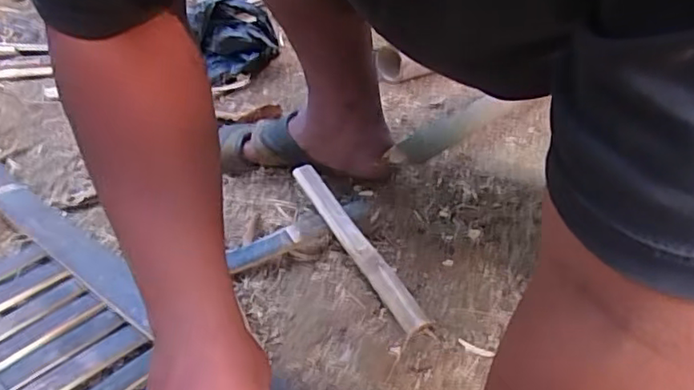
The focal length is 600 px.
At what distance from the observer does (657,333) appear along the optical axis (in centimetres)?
18.6

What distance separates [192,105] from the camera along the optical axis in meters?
0.409

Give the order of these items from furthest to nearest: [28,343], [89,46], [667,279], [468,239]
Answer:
[468,239] → [28,343] → [89,46] → [667,279]

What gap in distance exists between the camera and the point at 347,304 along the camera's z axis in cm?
58.9

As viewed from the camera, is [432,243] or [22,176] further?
[22,176]

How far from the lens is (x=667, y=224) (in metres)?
0.167

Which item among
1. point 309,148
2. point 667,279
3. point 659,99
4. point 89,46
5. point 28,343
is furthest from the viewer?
point 309,148

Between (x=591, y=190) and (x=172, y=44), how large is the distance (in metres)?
0.307

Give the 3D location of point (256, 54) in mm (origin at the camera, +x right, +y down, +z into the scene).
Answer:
(-154, -239, 1013)

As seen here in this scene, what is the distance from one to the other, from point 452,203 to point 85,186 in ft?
1.547

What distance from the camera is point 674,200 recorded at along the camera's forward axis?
16.3 cm

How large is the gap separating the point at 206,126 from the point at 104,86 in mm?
69

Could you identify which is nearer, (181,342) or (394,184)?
(181,342)

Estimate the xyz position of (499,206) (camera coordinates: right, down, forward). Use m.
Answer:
(0.180, 0.013, 0.698)

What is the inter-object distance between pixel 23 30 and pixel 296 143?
815mm

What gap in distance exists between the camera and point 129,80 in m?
0.384

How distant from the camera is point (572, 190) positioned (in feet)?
0.630

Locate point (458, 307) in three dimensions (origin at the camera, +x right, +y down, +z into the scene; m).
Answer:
(0.109, 0.109, 0.578)

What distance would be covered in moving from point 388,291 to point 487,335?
0.102 metres

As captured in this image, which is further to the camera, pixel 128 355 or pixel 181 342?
pixel 128 355

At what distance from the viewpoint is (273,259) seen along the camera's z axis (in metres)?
0.642

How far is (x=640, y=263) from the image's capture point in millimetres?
177

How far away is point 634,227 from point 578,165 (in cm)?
2.5
